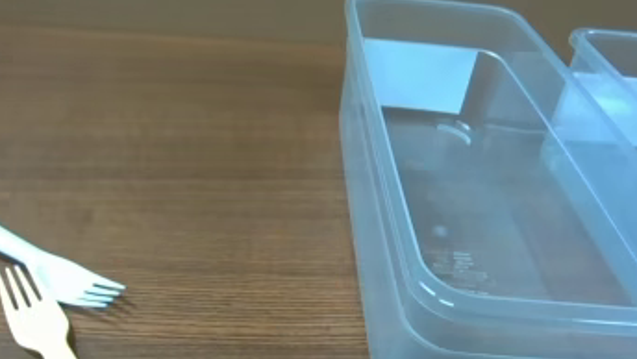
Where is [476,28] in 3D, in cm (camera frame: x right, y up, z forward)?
(11.7, 11.2, 46.4)

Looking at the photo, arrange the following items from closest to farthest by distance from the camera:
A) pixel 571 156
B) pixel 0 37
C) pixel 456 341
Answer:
pixel 456 341, pixel 571 156, pixel 0 37

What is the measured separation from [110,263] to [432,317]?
0.196 meters

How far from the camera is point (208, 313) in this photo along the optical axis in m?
0.313

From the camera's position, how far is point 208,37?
593 mm

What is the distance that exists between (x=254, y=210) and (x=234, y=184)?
0.030 m

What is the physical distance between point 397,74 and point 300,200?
5.80 inches

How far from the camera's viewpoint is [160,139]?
17.31 inches

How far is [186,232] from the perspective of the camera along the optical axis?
362mm

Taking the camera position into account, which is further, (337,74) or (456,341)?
(337,74)

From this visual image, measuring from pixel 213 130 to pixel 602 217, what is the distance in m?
0.271

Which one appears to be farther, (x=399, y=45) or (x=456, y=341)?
(x=399, y=45)

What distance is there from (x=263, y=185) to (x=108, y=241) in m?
0.112

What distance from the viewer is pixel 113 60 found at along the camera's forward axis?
0.532 m

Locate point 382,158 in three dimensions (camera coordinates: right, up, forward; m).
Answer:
(0.028, 0.009, 0.276)

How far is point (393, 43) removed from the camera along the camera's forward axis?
1.540ft

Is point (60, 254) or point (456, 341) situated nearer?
point (456, 341)

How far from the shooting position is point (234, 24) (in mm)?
596

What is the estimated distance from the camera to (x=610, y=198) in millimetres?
333

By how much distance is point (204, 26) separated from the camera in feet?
1.945

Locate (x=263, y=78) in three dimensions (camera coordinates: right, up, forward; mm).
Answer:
(-50, 89, 538)

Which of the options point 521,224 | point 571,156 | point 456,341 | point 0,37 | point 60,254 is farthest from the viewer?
point 0,37
